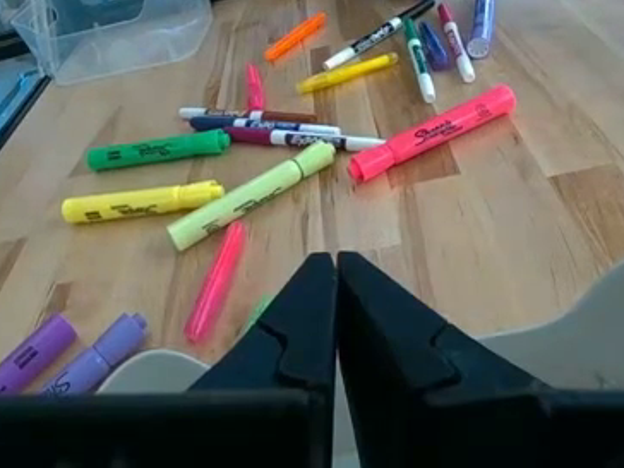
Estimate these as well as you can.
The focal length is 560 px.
Q: With the gripper at the image centre, which of its sides is less likely to bump the pink marker at pixel x=216, y=283, right or left?
1: right
2: left
A: 1
Q: If x increases rightward in the image, is the image x of the purple marker at pixel x=88, y=369 minus the image x of the light green marker at pixel x=213, y=218 negative or positive?
1: positive
2: negative
A: 2
Q: If a tape measure were stretched from the purple marker at pixel x=88, y=369 to the pink marker at pixel x=216, y=283, which way would it unroll in the image, left or right?
1: left
2: right
A: 2
Q: Seen from the camera, would moving leftward make the gripper's sideways miss of the light green marker at pixel x=213, y=218 worse?
1: yes
2: no
A: 2
